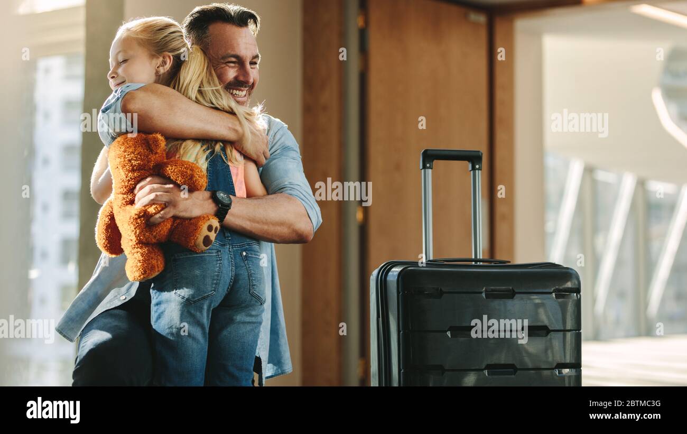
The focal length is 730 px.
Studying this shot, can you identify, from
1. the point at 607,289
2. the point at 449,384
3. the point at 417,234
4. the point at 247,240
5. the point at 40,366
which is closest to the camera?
the point at 449,384

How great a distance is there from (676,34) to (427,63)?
194cm

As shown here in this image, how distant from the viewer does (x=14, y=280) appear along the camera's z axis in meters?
2.43

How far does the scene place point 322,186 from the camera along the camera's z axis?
3420 millimetres

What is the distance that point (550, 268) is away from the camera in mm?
1663

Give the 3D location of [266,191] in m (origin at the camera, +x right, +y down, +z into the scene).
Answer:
(-0.21, -0.07, 2.00)

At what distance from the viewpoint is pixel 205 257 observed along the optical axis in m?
1.83

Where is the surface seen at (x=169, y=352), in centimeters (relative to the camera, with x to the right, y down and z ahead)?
(-43, 33, 181)

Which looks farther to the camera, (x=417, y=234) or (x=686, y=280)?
(x=686, y=280)

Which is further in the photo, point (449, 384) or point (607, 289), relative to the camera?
point (607, 289)

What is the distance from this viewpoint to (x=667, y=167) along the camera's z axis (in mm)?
7320

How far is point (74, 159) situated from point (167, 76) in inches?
31.2

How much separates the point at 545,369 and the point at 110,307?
1.07 meters

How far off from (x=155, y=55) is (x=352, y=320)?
1.77 metres

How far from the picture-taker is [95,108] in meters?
2.54

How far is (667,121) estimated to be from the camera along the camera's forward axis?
265 inches

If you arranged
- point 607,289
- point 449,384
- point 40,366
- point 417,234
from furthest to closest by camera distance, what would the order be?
point 607,289 > point 417,234 > point 40,366 > point 449,384

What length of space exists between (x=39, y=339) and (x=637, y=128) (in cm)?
567

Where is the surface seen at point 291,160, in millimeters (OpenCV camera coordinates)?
(-146, -159, 2082)

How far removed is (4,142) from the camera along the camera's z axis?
2.43 metres

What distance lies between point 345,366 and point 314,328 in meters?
0.23

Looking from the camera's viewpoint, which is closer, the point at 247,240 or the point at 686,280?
the point at 247,240

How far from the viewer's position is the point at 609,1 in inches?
145
